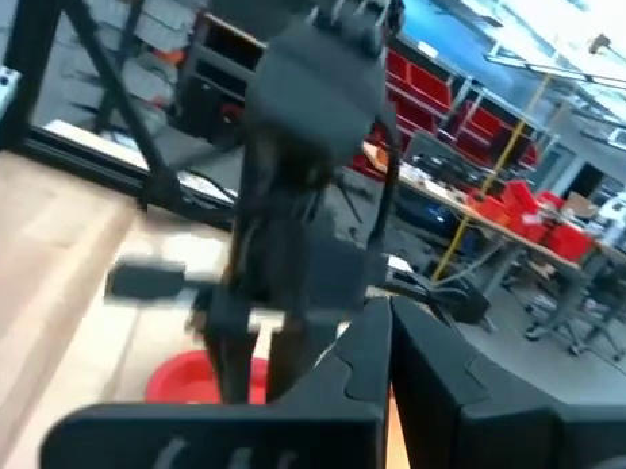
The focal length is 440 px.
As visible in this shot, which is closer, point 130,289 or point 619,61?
point 130,289

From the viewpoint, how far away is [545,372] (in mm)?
2998

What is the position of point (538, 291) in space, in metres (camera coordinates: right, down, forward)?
(2.269, 0.572, 4.221)

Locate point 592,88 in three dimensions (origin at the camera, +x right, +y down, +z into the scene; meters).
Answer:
(2.997, -1.563, 4.463)

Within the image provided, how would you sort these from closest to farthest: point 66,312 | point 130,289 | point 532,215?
1. point 130,289
2. point 66,312
3. point 532,215

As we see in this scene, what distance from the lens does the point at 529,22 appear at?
14.073ft

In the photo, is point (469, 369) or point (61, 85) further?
point (61, 85)

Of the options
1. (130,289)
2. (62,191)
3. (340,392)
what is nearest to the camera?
(340,392)

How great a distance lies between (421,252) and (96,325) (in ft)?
12.167

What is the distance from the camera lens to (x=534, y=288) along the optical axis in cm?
425.2

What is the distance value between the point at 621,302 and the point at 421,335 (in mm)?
4230

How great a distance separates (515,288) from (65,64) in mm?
4107

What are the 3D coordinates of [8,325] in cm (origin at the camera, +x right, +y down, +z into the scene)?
(-24.5, 7.3, 36.8)

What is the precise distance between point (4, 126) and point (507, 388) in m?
0.682

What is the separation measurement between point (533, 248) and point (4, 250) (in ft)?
9.809

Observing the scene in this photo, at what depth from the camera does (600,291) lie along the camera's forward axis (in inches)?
136.77

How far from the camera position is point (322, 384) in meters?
0.063

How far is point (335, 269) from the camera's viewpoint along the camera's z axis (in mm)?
215

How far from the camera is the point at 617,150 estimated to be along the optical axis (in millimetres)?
4559

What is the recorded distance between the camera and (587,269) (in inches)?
123.08

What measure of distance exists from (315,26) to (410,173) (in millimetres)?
2565

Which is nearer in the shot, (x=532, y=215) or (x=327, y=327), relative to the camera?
(x=327, y=327)

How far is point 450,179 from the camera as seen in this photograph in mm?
2828
